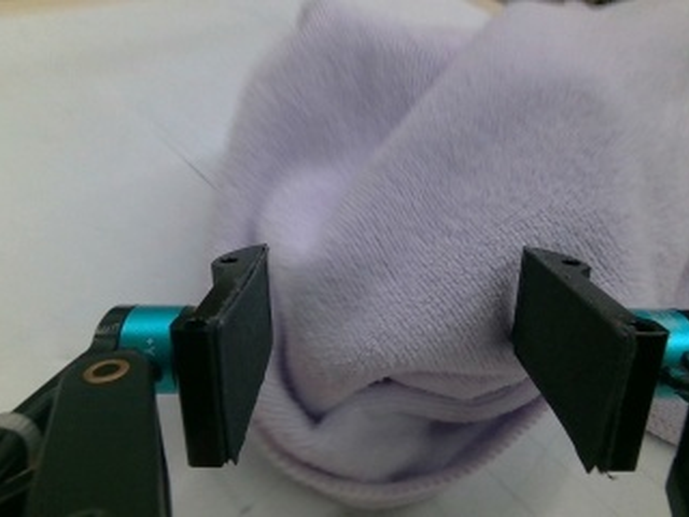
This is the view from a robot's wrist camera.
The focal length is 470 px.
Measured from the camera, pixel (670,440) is 149 millimetres away.
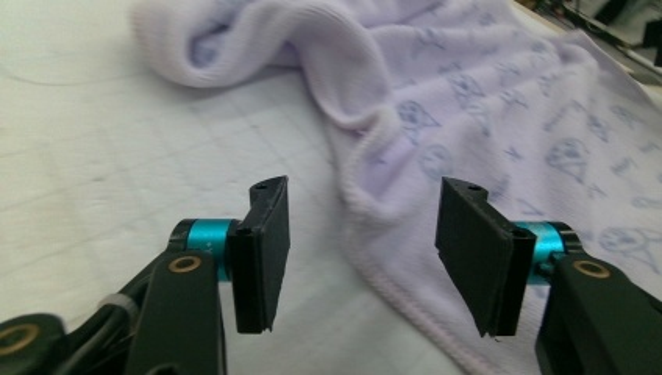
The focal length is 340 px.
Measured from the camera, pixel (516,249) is 68 millimetres away.
